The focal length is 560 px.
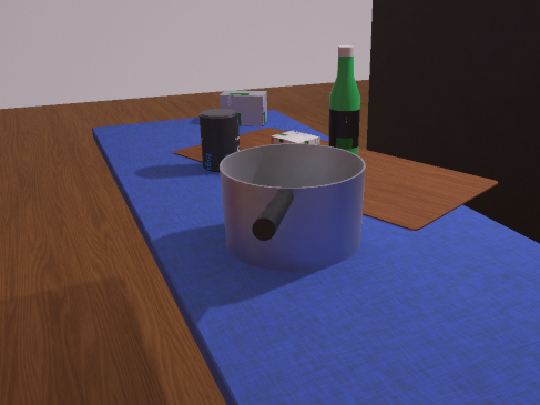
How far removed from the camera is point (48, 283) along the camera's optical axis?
215.4 cm

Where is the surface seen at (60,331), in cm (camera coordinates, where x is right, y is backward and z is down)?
(-67.0, -186.0, 41.4)

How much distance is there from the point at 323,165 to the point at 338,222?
0.165m

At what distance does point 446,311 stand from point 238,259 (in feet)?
0.921

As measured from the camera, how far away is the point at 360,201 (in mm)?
747

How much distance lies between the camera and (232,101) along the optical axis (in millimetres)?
1427

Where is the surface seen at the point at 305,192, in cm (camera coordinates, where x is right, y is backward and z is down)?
(4.4, -68.1, -1.2)

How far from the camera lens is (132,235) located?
2.529 meters

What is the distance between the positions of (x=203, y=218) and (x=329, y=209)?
265 millimetres

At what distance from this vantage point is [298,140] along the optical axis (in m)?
1.199

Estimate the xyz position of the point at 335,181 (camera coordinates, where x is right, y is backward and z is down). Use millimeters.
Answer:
(100, -852, -32)

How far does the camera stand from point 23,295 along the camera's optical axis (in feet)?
6.815

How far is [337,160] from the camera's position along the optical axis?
2.749 ft

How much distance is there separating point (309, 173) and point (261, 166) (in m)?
0.077

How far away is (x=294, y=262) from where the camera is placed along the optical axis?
718 mm

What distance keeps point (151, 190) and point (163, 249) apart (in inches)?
9.73

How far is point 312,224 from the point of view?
69.9cm

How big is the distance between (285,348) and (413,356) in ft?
0.422
